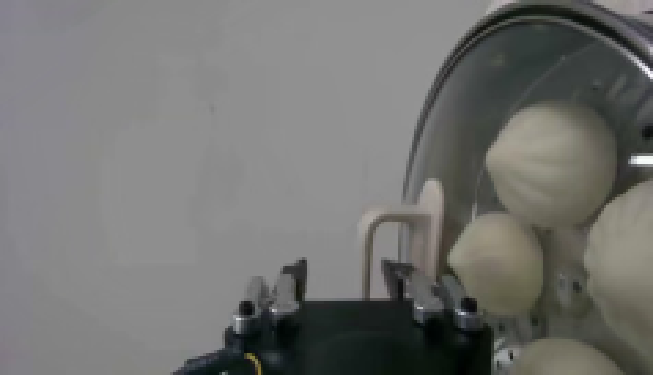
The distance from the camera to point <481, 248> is 0.243 meters.
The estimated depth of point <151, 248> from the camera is 0.486 meters.
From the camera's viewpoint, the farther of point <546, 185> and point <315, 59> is point <315, 59>.
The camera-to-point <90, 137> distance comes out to 0.475 meters.
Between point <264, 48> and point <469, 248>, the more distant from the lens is point <264, 48>.
